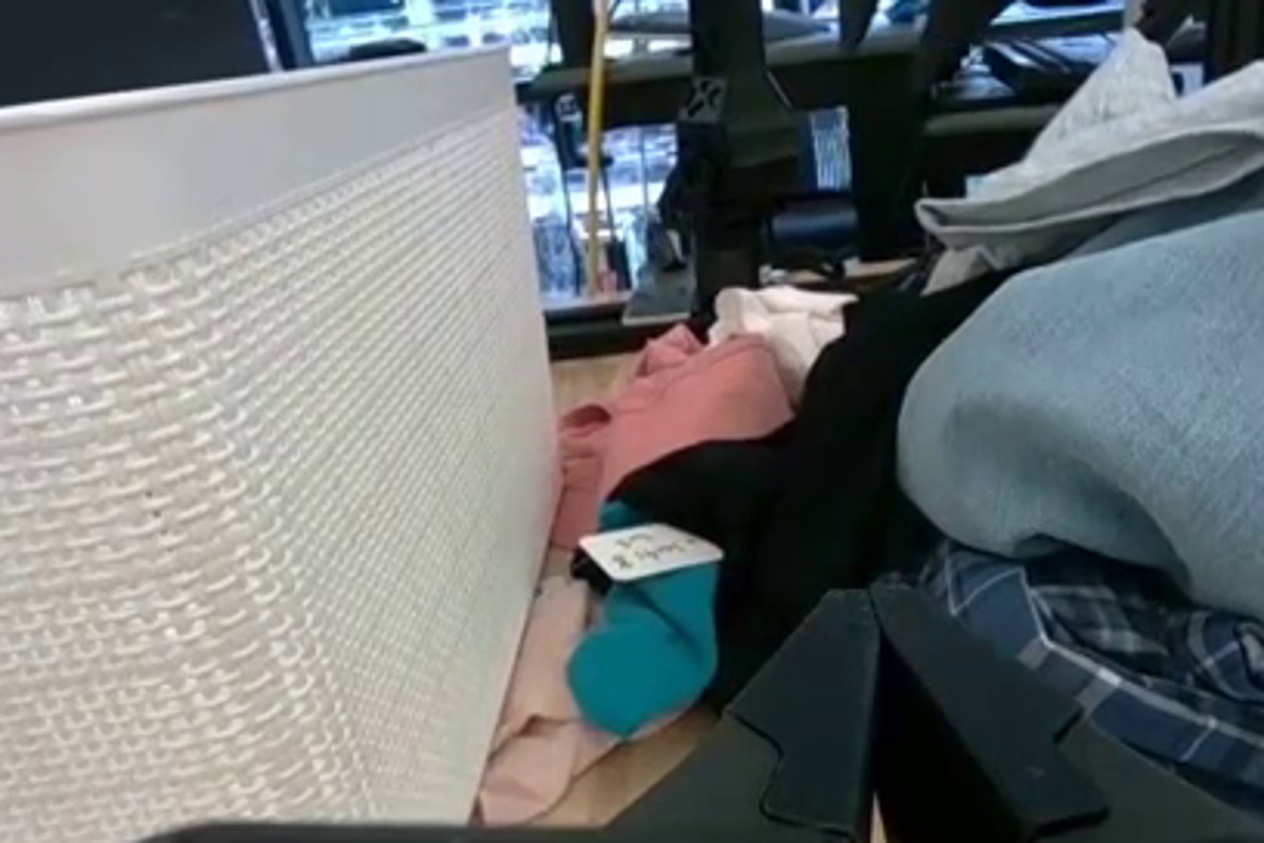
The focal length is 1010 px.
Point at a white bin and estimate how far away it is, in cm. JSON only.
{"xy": [159, 410], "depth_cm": 18.4}
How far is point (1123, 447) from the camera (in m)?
0.28
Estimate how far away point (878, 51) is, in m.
1.25
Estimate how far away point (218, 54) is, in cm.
303.0
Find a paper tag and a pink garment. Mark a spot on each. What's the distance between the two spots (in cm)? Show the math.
Paper tag: pixel (639, 550), depth ≈ 41.8 cm
Pink garment: pixel (701, 395), depth ≈ 49.3 cm
Gap in the image plane ≈ 7.3 cm
Depth gap = 49.3 - 41.8 = 7.5 cm
Total distance = √(gap in the image plane² + depth gap²) = √(7.3² + 7.5²) = 10.5 cm
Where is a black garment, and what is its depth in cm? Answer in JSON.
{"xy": [791, 497], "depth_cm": 40.8}
